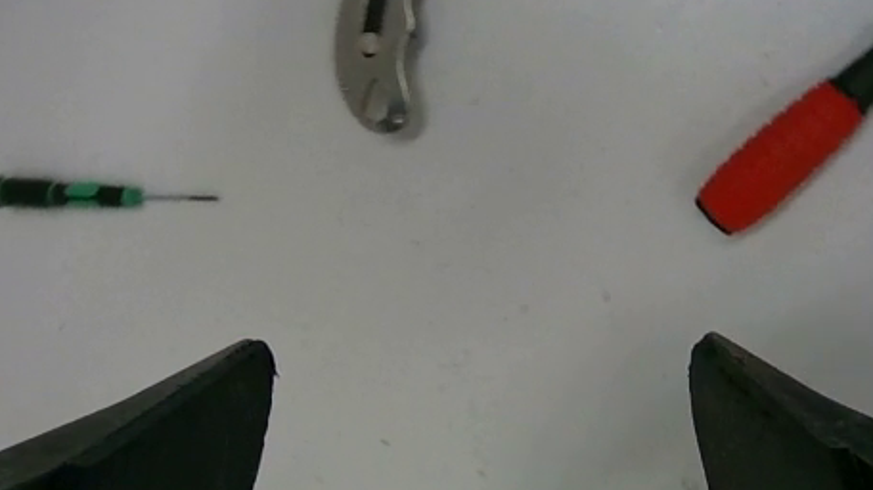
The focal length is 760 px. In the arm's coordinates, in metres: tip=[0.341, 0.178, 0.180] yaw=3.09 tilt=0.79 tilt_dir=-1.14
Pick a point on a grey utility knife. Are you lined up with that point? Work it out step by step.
Grey utility knife: pixel (376, 25)
Spot straight below the gripper: (663, 242)
Gap right in the picture ≈ -0.106 m
Gap up in the picture ≈ 0.081 m
Picture right, in the arm's axes = (cos(yaw), sin(yaw)) = (cos(3.09), sin(3.09)) = (-0.999, 0.052)
Picture up, in the arm's axes = (-sin(yaw), cos(yaw)) = (-0.052, -0.999)
Move = gap right * picture right + gap up * picture up = -0.106 * (-0.999, 0.052) + 0.081 * (-0.052, -0.999) = (0.102, -0.086) m
New position = tip + move = (0.341, 0.178) + (0.102, -0.086) = (0.443, 0.092) m
Length of the move = sqrt(0.102^2 + (-0.086)^2) = 0.133 m
Lined up (within 0.02 m)? 0.133 >= 0.02, so no
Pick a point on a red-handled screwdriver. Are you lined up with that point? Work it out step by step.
Red-handled screwdriver: pixel (780, 157)
Spot straight below the gripper: (663, 242)
Gap right in the picture ≈ 0.041 m
Gap up in the picture ≈ 0.032 m
Picture right, in the arm's axes = (cos(yaw), sin(yaw)) = (cos(3.09), sin(3.09)) = (-0.999, 0.052)
Picture up, in the arm's axes = (-sin(yaw), cos(yaw)) = (-0.052, -0.999)
Move = gap right * picture right + gap up * picture up = 0.041 * (-0.999, 0.052) + 0.032 * (-0.052, -0.999) = (-0.043, -0.030) m
New position = tip + move = (0.341, 0.178) + (-0.043, -0.030) = (0.298, 0.148) m
Length of the move = sqrt((-0.043)^2 + (-0.030)^2) = 0.052 m
Lined up (within 0.02 m)? 0.052 >= 0.02, so no
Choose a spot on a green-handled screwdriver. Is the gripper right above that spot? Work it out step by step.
Green-handled screwdriver: pixel (0, 192)
Spot straight below the gripper: (663, 242)
Gap right in the picture ≈ -0.336 m
Gap up in the picture ≈ 0.013 m
Picture right, in the arm's axes = (cos(yaw), sin(yaw)) = (cos(3.09), sin(3.09)) = (-0.999, 0.052)
Picture up, in the arm's axes = (-sin(yaw), cos(yaw)) = (-0.052, -0.999)
Move = gap right * picture right + gap up * picture up = -0.336 * (-0.999, 0.052) + 0.013 * (-0.052, -0.999) = (0.335, -0.030) m
New position = tip + move = (0.341, 0.178) + (0.335, -0.030) = (0.676, 0.148) m
Length of the move = sqrt(0.335^2 + (-0.030)^2) = 0.336 m
Lined up (within 0.02 m)? 0.336 >= 0.02, so no
